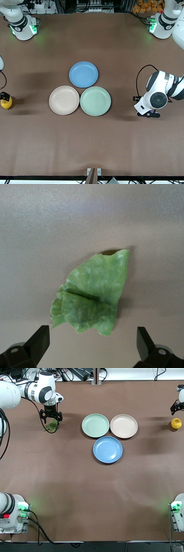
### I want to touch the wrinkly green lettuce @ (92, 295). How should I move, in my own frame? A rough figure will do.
0 cm to the left, 4 cm up, 1 cm forward

